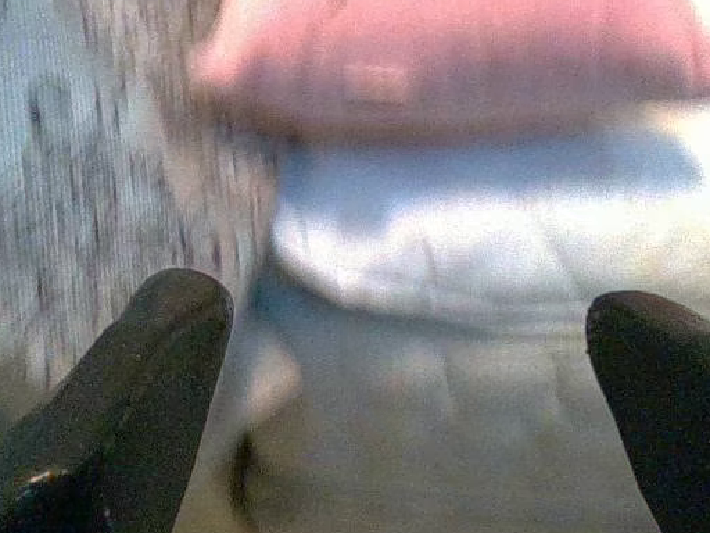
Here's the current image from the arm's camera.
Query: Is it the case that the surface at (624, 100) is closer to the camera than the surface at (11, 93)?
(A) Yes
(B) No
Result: (B)
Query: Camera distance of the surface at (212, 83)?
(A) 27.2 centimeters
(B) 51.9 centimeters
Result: (A)
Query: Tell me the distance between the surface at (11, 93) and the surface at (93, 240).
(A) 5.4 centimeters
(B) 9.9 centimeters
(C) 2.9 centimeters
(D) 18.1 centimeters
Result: (A)
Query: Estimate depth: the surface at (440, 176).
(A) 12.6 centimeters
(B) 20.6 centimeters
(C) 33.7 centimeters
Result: (C)
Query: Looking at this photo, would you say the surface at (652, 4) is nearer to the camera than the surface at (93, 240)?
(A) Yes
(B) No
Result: (B)
